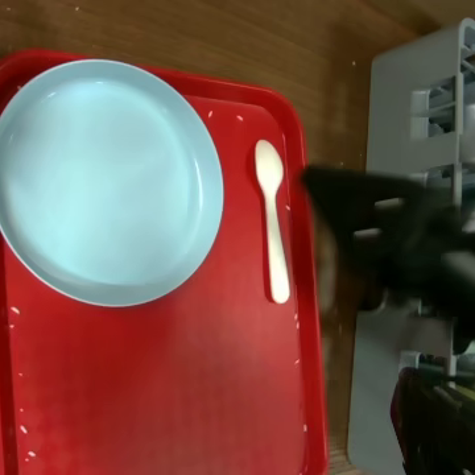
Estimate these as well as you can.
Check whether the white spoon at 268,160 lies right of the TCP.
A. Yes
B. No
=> A
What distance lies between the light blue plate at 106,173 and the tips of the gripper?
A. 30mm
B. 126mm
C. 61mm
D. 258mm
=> D
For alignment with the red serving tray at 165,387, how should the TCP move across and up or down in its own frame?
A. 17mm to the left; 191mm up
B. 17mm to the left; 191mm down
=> B
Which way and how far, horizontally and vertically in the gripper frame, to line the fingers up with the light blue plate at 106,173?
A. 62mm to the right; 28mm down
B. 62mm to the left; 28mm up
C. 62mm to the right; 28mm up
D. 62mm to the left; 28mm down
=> D
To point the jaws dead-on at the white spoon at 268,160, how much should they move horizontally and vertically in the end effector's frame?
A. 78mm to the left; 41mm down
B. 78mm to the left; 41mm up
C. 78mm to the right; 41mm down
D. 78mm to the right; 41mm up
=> C
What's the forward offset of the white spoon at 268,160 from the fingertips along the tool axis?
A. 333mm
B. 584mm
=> A
